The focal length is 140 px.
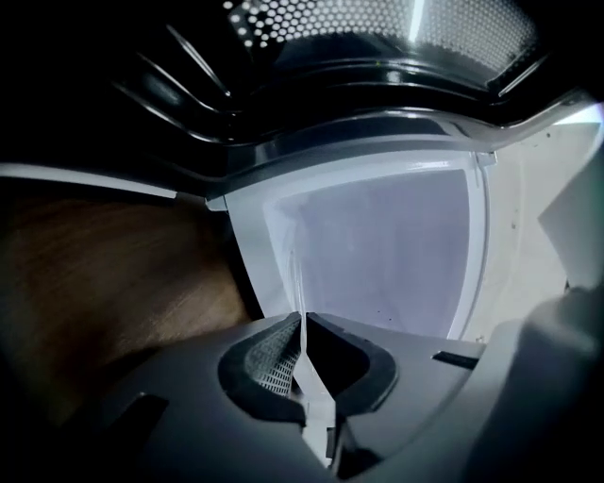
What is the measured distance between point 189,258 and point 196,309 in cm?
3.6

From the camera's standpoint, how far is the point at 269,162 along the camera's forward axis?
0.063 meters

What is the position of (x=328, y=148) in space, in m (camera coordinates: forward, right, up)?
(0.061, 0.013, 0.046)

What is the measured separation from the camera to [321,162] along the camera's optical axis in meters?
0.076

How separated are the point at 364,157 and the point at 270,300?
134mm

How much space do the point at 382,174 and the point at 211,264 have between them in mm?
147

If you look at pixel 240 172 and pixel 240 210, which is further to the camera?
pixel 240 210

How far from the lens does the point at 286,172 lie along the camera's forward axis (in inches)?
3.14

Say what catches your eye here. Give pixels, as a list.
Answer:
- clear glass plate [293,282]

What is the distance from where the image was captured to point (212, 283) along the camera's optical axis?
0.099 m

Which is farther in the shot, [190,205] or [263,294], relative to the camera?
[263,294]

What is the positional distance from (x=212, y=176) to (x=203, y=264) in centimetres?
6.5

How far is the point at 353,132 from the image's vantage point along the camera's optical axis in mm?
51

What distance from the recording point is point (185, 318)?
0.068 m

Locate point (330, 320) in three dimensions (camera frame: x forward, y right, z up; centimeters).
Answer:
(9.1, 2.0, -5.4)

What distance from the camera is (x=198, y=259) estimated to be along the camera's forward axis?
0.297 ft

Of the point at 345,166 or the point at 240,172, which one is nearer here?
the point at 240,172

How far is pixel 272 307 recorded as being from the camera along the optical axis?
0.395 ft
